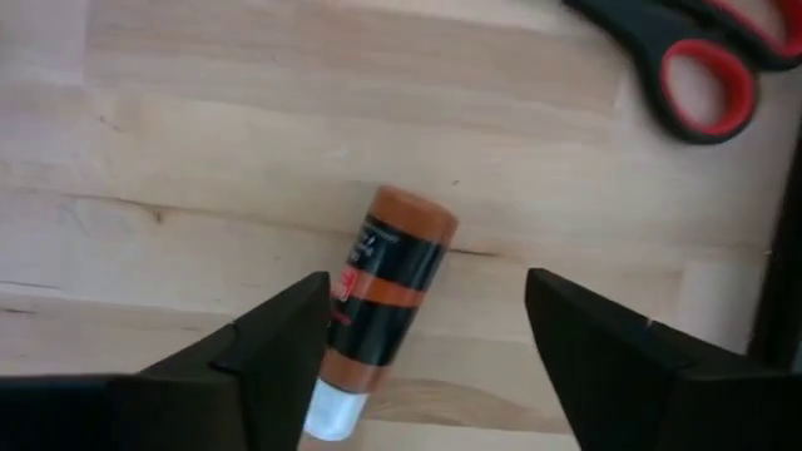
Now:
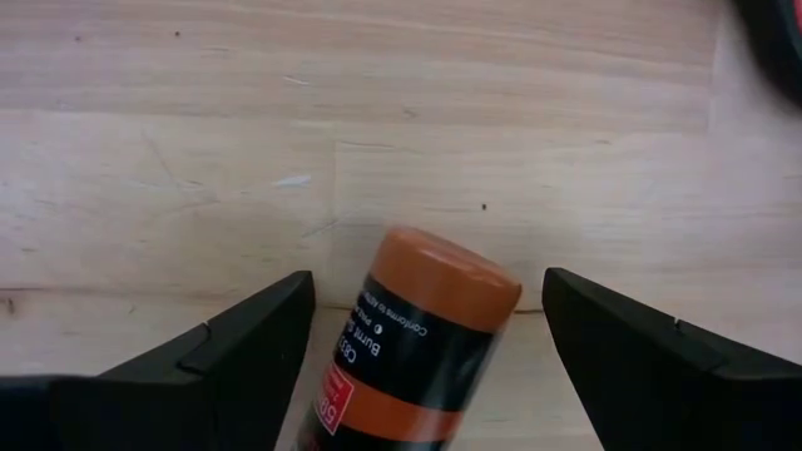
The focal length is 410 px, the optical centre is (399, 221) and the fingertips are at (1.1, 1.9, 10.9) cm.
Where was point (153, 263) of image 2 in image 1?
[245, 198]
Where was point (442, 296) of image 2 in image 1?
[409, 224]
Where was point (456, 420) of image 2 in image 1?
[420, 296]
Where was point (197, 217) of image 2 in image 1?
[273, 171]
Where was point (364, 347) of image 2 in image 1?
[364, 251]
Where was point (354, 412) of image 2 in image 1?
[357, 288]
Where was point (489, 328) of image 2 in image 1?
[437, 241]
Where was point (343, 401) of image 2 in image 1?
[351, 282]
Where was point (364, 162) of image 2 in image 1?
[379, 146]
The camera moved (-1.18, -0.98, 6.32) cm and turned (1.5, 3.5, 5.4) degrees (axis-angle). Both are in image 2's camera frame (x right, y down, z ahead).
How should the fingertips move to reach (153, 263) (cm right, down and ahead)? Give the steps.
Match in image 1: (245, 198)
Lens distortion: small
Corrected for the turn = (245, 198) rotated by (-1.5, -3.5, -5.4) degrees = (215, 224)
Parallax in x = 215 - 153 = 62 px
Pixels from centre = 215 - 399 = -184 px
Depth = (focal length * move right - pixels from centre * move ahead) / parallax = (410 * (-1.18) - (-184) * 6.32) / 62 = (-483.8 - (-1162.88)) / 62 = 679.08 / 62 = 11.0 cm
Right of the camera = (x - centre x) * depth / focal length = (153 - 399) * 11.0 / 410 = -6.6 cm
Down from the camera = (y - centre y) * depth / focal length = (263 - 221) * 11.0 / 410 = 1.1 cm
Offset = (right, down, depth) - fingertips = (-6.6, 1.1, 11.0) - (1.1, 1.9, 10.9) = (-7.7, -0.8, 0.1) cm
Would the fingertips close on that exact spot? no
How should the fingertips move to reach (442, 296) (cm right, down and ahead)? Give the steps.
Match in image 1: (409, 224)
Lens distortion: small
Corrected for the turn = (409, 224) rotated by (-1.5, -3.5, -5.4) degrees = (385, 235)
Parallax in y = 235 - 296 = -61 px
Pixels from centre = 235 - 221 = 14 px
Depth = (focal length * move down - pixels from centre * move ahead) / parallax = (410 * (-0.98) - 14 * 6.32) / (-61) = (-401.8 - 88.48) / (-61) = -490.28 / (-61) = 8.0 cm
Right of the camera = (x - centre x) * depth / focal length = (442 - 399) * 8.0 / 410 = 0.8 cm
Down from the camera = (y - centre y) * depth / focal length = (296 - 221) * 8.0 / 410 = 1.5 cm
Offset = (right, down, depth) - fingertips = (0.8, 1.5, 8.0) - (1.1, 1.9, 10.9) = (-0.3, -0.4, -2.9) cm
Would the fingertips close on that exact spot? maybe
